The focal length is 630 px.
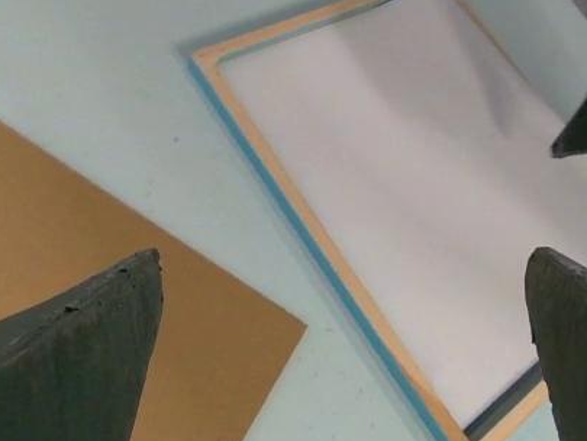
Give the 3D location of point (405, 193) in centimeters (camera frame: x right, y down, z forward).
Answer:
(11.0, -2.7, 60.5)

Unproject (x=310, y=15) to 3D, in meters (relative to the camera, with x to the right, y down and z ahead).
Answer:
(0.019, -0.215, 0.644)

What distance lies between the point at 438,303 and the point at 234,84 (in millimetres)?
282

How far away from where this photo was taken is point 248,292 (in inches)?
20.68

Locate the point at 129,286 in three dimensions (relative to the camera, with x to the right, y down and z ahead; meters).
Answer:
(-0.033, 0.013, 0.130)

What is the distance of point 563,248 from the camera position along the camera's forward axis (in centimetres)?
63.3

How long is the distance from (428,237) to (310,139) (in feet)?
0.480

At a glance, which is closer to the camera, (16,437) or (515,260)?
(16,437)

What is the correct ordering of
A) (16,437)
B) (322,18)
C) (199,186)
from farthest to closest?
(322,18), (199,186), (16,437)

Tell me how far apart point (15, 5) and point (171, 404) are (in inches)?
14.80

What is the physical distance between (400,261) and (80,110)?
312 millimetres

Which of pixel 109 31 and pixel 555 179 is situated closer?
pixel 109 31

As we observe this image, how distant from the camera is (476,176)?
2.095 ft

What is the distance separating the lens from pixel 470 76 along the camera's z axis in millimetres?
690

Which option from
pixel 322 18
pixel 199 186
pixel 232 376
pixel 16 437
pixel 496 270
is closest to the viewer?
pixel 16 437

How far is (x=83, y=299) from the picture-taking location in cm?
11.2

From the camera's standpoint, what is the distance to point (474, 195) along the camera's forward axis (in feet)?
2.059

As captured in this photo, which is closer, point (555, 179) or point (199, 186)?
point (199, 186)

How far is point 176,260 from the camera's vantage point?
1.703 feet

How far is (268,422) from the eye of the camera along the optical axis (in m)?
0.492

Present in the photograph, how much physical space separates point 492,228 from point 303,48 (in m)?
0.267

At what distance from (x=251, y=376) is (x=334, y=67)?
0.321 meters

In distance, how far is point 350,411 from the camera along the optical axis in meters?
0.511
